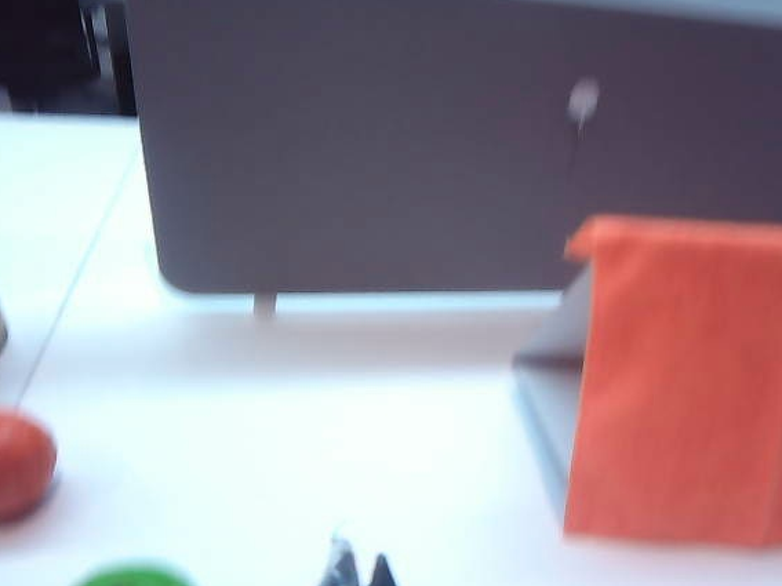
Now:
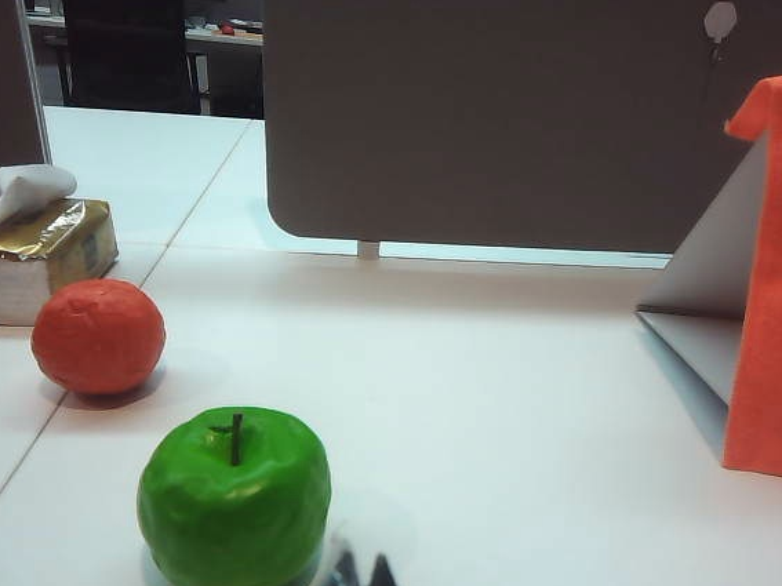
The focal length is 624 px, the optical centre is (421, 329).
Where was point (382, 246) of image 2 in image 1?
[279, 298]
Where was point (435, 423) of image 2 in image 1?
[317, 517]
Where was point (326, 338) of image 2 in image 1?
[219, 421]
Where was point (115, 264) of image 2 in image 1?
[5, 344]
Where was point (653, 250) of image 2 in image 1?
[532, 291]
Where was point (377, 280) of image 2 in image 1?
[274, 337]
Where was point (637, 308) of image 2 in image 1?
[513, 359]
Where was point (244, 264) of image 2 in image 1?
[139, 329]
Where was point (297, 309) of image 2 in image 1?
[192, 385]
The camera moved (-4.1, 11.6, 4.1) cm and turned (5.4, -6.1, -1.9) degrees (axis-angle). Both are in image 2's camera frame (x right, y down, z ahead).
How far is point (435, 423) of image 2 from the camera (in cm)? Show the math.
Same point in image 1: (317, 517)
Lens distortion: small
With the camera's turn undone = (317, 517) rotated by (-5.4, 6.1, 1.9) degrees = (375, 578)
Shift in y = 578 - 423 = 155 px
Pixels from centre = 578 - 329 = 249 px
Depth = (focal length · move down - pixels from centre · move ahead) / shift = (624 · 11.6 - 249 · 4.1) / 155 = (7238.4 - 1020.9) / 155 = 6217.5 / 155 = 40.1 cm
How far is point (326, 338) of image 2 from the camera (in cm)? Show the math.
Same point in image 1: (219, 421)
Lens distortion: small
With the camera's turn undone = (219, 421) rotated by (-5.4, 6.1, 1.9) degrees = (284, 473)
Shift in y = 473 - 338 = 135 px
Pixels from centre = 473 - 329 = 144 px
Depth = (focal length · move down - pixels from centre · move ahead) / shift = (624 · 11.6 - 144 · 4.1) / 135 = (7238.4 - 590.4) / 135 = 6648 / 135 = 49.2 cm
